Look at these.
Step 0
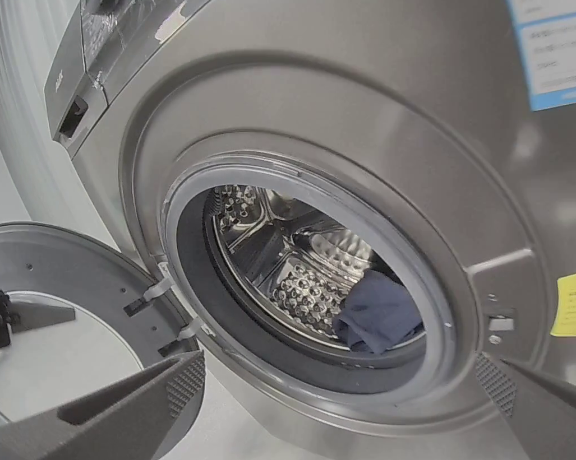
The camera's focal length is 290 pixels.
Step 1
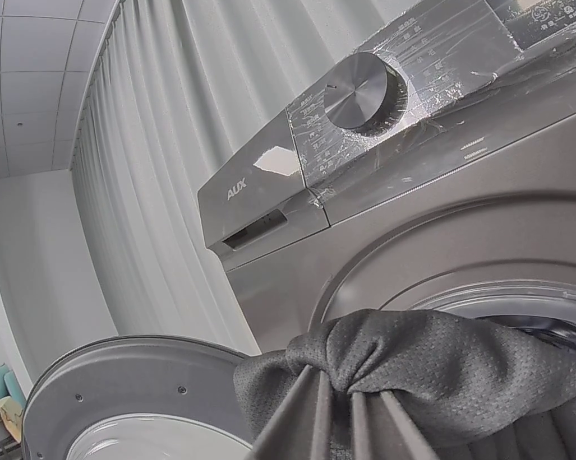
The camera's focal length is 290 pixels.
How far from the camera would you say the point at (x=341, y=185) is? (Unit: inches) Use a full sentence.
In camera coordinates, the point at (x=341, y=185) has a depth of 9.2 inches.

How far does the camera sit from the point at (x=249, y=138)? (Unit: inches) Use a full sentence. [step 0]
The estimated depth of the point at (x=249, y=138) from the camera is 7.7 inches.

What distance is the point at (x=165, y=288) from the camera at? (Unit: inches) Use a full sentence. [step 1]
The depth of the point at (x=165, y=288) is 74.3 inches.

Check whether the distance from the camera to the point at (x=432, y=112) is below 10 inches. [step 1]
yep

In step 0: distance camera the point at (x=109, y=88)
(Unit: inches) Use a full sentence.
From where the picture was taken, the point at (x=109, y=88) is about 9.2 inches away.

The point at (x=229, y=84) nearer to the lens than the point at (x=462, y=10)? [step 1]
nope

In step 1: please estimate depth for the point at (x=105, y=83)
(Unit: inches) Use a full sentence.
The distance between the lens and the point at (x=105, y=83) is 87.8 inches.

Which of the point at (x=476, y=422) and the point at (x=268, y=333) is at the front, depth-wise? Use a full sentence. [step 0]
Depth-wise, of the point at (x=476, y=422) and the point at (x=268, y=333), the nearer is the point at (x=476, y=422).

